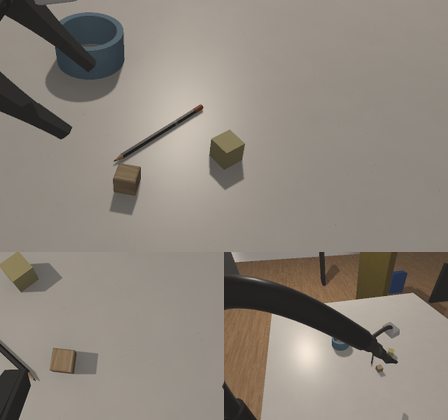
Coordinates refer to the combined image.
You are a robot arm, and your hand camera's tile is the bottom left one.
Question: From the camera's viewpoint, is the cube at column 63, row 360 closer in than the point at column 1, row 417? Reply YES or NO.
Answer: NO

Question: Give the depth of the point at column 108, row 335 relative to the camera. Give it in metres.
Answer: 0.271 metres.

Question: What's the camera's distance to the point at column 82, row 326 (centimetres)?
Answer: It's roughly 27.1 centimetres from the lens.

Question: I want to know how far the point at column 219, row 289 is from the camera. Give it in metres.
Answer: Roughly 0.296 metres.

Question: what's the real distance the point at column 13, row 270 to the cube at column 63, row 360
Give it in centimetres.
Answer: Approximately 12.2 centimetres.

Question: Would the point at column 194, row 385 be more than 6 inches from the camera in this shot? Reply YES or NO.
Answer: YES

